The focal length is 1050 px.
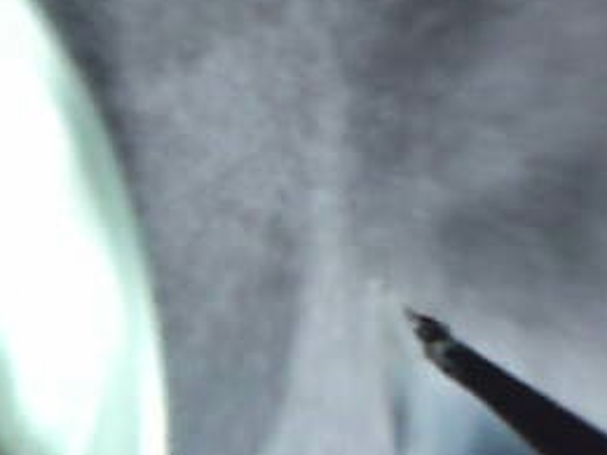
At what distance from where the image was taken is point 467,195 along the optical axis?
14.9 centimetres

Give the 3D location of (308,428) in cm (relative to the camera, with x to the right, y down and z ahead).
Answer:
(0.0, 3.1, 17.0)

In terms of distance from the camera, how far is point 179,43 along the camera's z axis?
15.0 centimetres

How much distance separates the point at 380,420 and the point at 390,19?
2.43 inches

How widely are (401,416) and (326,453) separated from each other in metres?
0.043

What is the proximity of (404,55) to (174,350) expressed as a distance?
61 mm

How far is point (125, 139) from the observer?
0.159 metres

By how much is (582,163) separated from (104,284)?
0.069 m

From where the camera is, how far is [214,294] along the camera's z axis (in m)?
0.165

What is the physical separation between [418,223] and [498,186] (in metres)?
0.012

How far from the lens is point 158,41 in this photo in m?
0.151

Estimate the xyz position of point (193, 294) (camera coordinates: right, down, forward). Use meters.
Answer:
(-0.017, 0.011, 0.166)

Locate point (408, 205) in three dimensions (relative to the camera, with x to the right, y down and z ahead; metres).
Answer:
(0.015, -0.003, 0.152)

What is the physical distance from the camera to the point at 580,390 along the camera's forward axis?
0.512 ft

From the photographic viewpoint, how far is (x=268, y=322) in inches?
6.48

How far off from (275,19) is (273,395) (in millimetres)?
60

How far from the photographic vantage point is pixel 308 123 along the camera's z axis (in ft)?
0.494

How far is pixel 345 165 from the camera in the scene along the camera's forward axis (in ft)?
0.497
